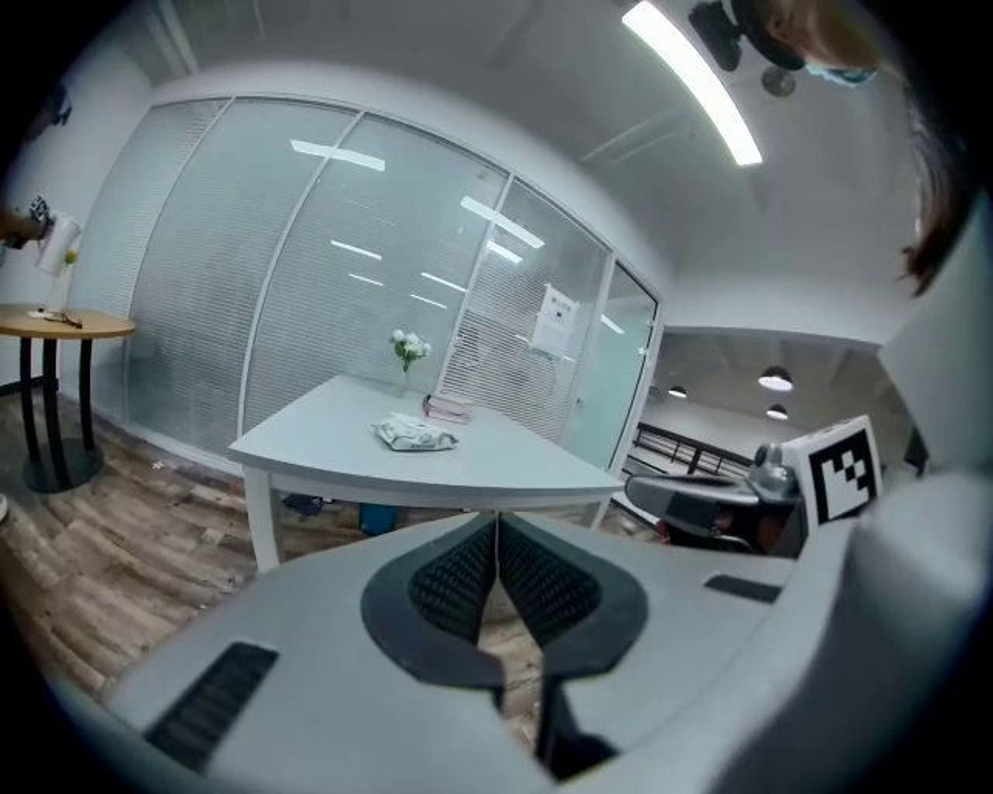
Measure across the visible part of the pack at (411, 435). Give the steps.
Real size ≈ 21.0 cm
Edges: (373, 426), (455, 446)
Size in pixels = sqrt((455 - 373)^2 + (446 - 426)^2) = 84 px
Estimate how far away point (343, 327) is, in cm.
111.3
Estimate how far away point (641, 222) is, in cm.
193.6
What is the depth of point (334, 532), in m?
0.988
